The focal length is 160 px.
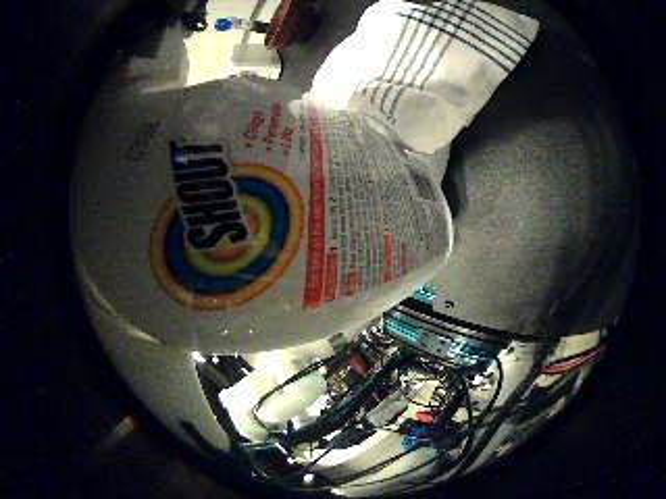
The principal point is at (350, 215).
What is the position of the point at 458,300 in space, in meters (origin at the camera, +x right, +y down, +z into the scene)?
(0.136, 0.115, 0.159)

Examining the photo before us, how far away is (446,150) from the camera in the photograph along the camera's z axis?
0.12 metres

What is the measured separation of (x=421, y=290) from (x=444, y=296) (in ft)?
0.14

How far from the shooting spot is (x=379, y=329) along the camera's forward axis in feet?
1.40

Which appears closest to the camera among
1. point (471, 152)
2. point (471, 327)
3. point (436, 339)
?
point (471, 152)

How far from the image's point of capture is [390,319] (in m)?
0.38

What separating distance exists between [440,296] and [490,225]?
11.9cm

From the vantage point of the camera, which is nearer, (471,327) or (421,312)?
(471,327)

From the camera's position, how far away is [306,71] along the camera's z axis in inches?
10.96

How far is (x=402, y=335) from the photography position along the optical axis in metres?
0.36

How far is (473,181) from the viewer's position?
0.417 feet

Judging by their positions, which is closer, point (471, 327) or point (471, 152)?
point (471, 152)

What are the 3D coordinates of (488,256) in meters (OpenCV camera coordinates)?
(0.141, 0.048, 0.127)

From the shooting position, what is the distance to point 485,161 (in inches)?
4.43

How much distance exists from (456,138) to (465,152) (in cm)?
1.7

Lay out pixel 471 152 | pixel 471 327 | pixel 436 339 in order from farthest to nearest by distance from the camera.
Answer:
pixel 436 339, pixel 471 327, pixel 471 152

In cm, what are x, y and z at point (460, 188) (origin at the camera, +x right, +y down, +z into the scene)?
(10.9, -2.3, 13.8)

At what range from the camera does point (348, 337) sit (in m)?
0.34

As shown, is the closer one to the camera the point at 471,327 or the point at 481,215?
the point at 481,215

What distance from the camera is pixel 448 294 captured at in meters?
0.17

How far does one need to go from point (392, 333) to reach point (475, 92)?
1.878ft

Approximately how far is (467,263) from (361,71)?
0.24 meters
